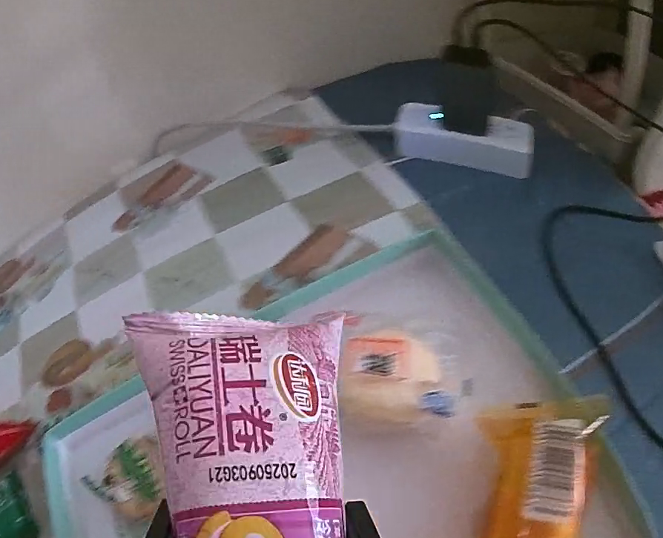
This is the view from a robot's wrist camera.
Operator: Which of the power strip near [467, 141] and pixel [253, 442] is at the greater distance from the camera?
Robot: the power strip near [467, 141]
Operator: how far between the power strip near [467, 141] and pixel [5, 370]
Robot: 17.4 inches
Operator: checking depth order, the pink Swiss-roll packet near [240, 456] or the orange packet near [539, 499] nearer the camera?
Robot: the pink Swiss-roll packet
Operator: Judging by depth only, is pixel [348, 15] nearer to the viewer than the bun near [387, 381]? Yes or no?
Robot: no
Operator: Tell me the distance from the viewpoint to pixel [5, 370].
Robot: 12.6 inches
Operator: Assess if pixel [296, 19] is at a larger distance from the camera than pixel [418, 469]. Yes or no?
Robot: yes
Operator: camera to pixel [67, 138] longer than camera to pixel [159, 349]? Yes or no?
Robot: yes
